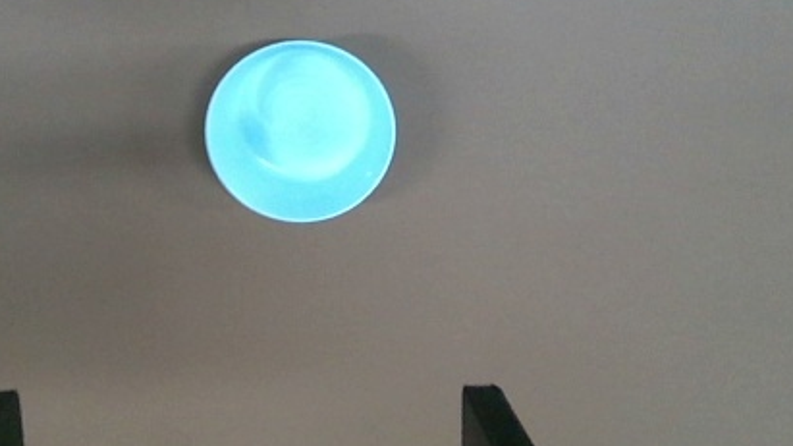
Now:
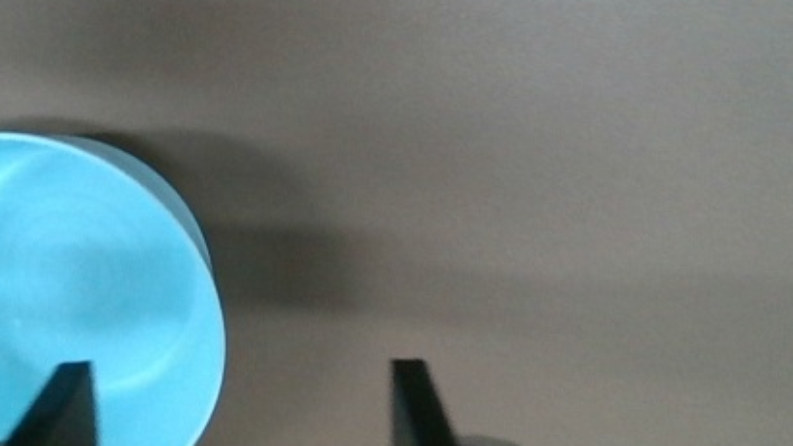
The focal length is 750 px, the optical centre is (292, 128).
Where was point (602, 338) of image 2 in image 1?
[575, 107]
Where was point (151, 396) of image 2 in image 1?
[357, 165]
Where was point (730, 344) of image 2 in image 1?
[638, 100]
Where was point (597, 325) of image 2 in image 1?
[571, 100]
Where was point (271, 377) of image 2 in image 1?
[411, 153]
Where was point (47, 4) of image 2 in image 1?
out of view
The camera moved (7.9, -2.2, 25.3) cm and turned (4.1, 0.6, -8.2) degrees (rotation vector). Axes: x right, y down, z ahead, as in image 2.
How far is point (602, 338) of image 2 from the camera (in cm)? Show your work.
Same point in image 1: (575, 107)
Lens distortion: small
Corrected for the turn = (575, 107) rotated by (-4.1, -0.6, 8.2) degrees = (563, 200)
Shift in y = 200 - 338 = -138 px
Pixels from centre = 200 - 128 = 72 px
Depth = (focal length · move down - pixels from centre · move ahead) / shift = (750 · (-2.2) - 72 · 25.3) / (-138) = (-1650 - 1821.6) / (-138) = -3471.6 / (-138) = 25.2 cm
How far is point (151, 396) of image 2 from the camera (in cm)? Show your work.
Same point in image 1: (357, 165)
Lens distortion: small
Corrected for the turn = (357, 165) rotated by (-4.1, -0.6, 8.2) degrees = (340, 227)
Shift in x = 340 - 151 = 189 px
Pixels from centre = 340 - 292 = 48 px
Depth = (focal length · move right - pixels from centre · move ahead) / shift = (750 · 7.9 - 48 · 25.3) / 189 = (5925 - 1214.4) / 189 = 4710.6 / 189 = 24.9 cm
